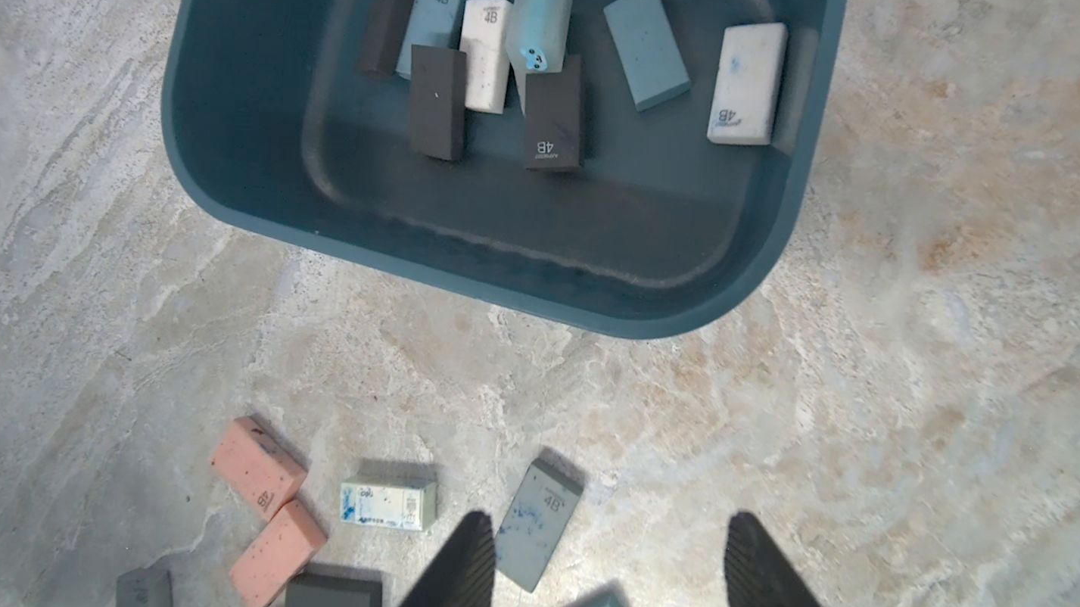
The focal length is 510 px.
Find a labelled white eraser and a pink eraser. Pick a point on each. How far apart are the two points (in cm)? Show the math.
Labelled white eraser: at (396, 505), depth ~ 22.6 cm
Pink eraser: at (255, 467), depth ~ 24.4 cm
Offset in the image plane ~ 7.6 cm
Depth offset = 24.4 - 22.6 = 1.8 cm
Straight-line distance = sqrt(offset in the image plane**2 + depth offset**2) = sqrt(7.6**2 + 1.8**2) = 7.8 cm
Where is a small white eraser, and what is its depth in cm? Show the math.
Position in the image: (749, 70)
Edges: (737, 144), (756, 24)
Span in pixels = sqrt((756 - 737)**2 + (144 - 24)**2) = 121 px
Physical span ~ 4.6 cm
Depth = focal length * physical span / span in pixels = 510 * 4.6 / 121 = 19.4 cm
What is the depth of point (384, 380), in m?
0.245
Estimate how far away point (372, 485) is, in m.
0.230
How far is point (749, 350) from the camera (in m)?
0.213
